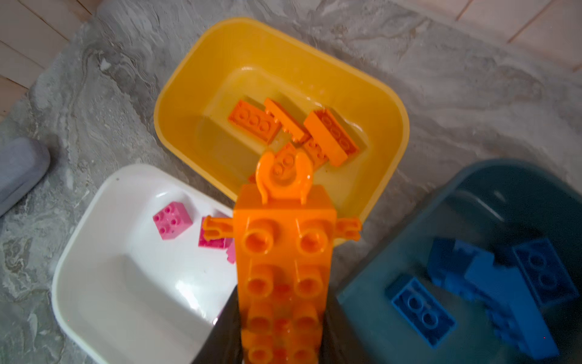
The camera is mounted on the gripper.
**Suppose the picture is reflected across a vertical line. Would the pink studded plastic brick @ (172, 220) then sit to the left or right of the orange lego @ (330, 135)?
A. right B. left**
A

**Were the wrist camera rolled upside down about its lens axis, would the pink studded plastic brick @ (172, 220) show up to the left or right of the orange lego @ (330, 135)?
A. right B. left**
A

